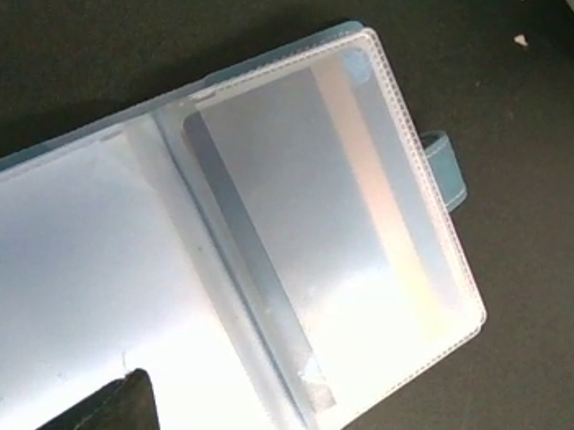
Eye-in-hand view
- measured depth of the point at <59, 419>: 3.2 inches
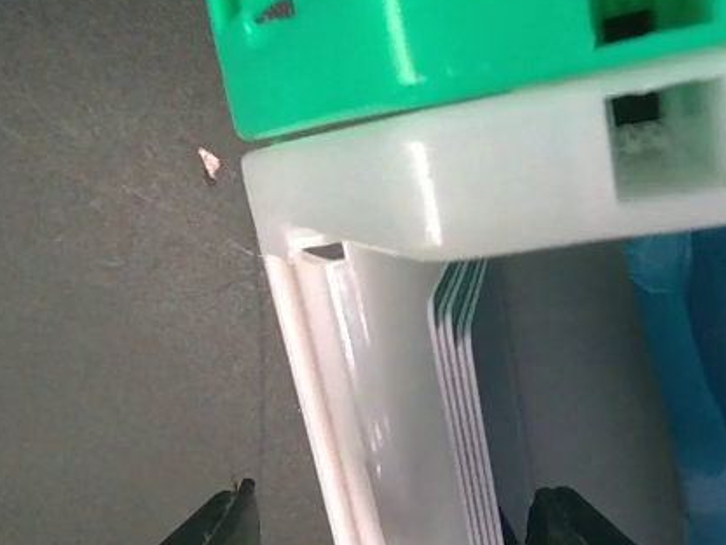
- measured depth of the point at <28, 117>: 6.3 inches
